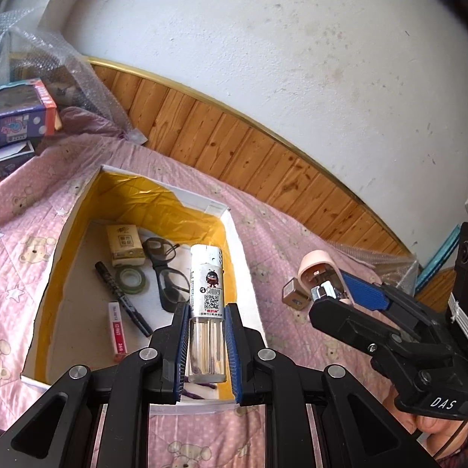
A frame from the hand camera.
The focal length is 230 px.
Which side of the green tape roll would you tap to send it away from the middle of the picture, right or left?
(a) right (b) left
a
Which half of the photo should I crop off to remove the green tape roll, right or left?
(a) left (b) right
a
